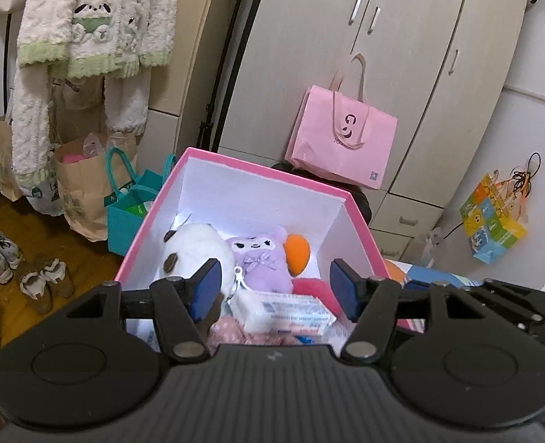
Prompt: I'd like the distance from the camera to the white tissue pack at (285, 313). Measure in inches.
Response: 9.1in.

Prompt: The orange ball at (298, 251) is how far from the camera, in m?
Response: Looks like 0.356m.

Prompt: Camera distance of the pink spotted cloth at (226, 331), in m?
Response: Estimated at 0.195m.

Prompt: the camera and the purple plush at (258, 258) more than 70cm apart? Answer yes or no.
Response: no

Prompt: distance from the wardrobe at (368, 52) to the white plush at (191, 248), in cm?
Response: About 89.2cm, straight-line.

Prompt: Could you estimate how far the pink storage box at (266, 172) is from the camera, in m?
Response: 0.331m, roughly.

